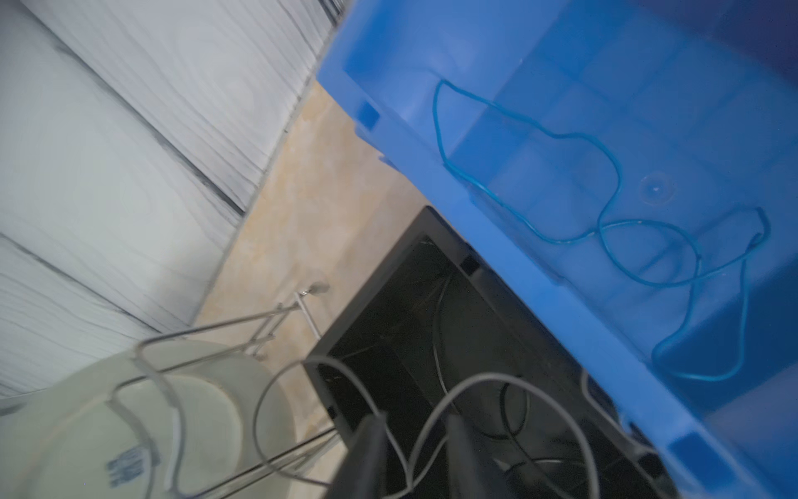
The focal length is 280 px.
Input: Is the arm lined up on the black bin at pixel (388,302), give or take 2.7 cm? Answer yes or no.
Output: Yes
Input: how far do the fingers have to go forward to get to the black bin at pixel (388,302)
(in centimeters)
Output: Around 7.7 cm forward.
